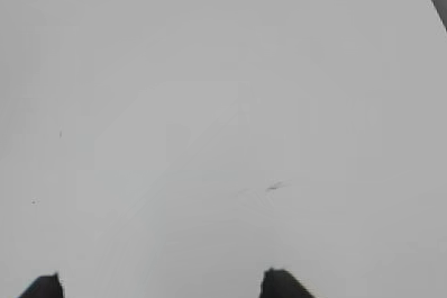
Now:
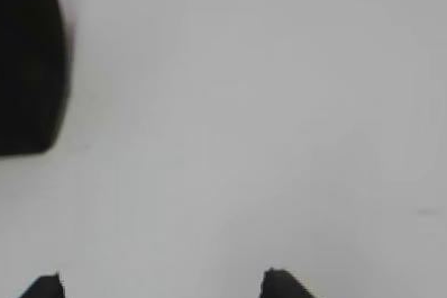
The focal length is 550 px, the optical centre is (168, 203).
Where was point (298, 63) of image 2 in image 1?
[151, 69]
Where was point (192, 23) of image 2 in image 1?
[46, 37]
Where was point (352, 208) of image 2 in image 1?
[211, 199]
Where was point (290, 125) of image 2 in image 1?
[148, 127]
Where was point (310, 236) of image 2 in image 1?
[176, 230]
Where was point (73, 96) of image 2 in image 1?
out of view
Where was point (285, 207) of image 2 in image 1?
[151, 205]
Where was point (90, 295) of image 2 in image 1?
out of view
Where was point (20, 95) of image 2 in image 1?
out of view
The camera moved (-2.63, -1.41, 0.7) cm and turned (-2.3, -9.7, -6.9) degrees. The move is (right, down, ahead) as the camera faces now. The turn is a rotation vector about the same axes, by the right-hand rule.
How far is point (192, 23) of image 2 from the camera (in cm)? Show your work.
In image 1: (46, 37)
Lens distortion: small
Without the rotation = (46, 37) rotated by (2.3, 9.7, 6.9) degrees = (162, 8)
Shift in x = 162 − 192 = -30 px
Pixels from centre = 162 − 168 = -6 px
Depth = (focal length × move right − pixels from centre × move ahead) / shift = (550 × (-2.63) − (-6) × 0.7) / (-30) = (-1446.5 − (-4.2)) / (-30) = -1442.3 / (-30) = 48.1 cm
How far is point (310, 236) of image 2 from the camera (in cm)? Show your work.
In image 1: (176, 230)
Lens distortion: small
Without the rotation = (176, 230) rotated by (2.3, 9.7, 6.9) degrees = (268, 215)
Shift in x = 268 − 310 = -42 px
Pixels from centre = 268 − 168 = 100 px
Depth = (focal length × move right − pixels from centre × move ahead) / shift = (550 × (-2.63) − 100 × 0.7) / (-42) = (-1446.5 − 70) / (-42) = -1516.5 / (-42) = 36.1 cm
